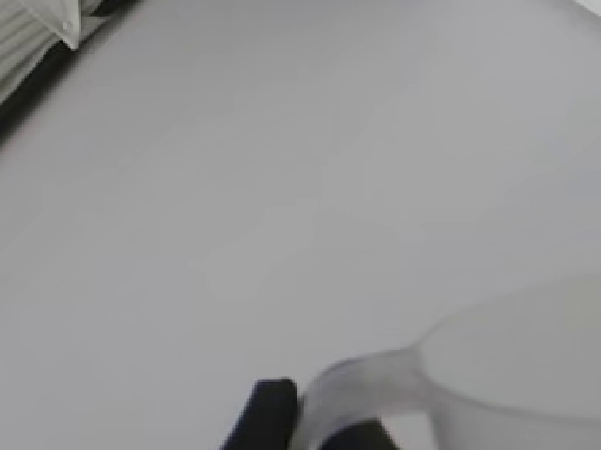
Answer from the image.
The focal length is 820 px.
### What distance is the surface at (x=197, y=11) from the camera at (cm)? A rough figure will do.
Somewhere near 105 cm.

### Let me know the depth of the surface at (x=206, y=205). (in cm) A rough figure will do.
It's about 76 cm away.

### How much further away from here is the surface at (x=256, y=222) than the surface at (x=520, y=129) (cm)? A rough figure will do.
10 cm, approximately.

### How far are the surface at (x=520, y=129) and the surface at (x=452, y=84) from each other (cm)? A rough figure will do.
Somewhere around 10 cm.

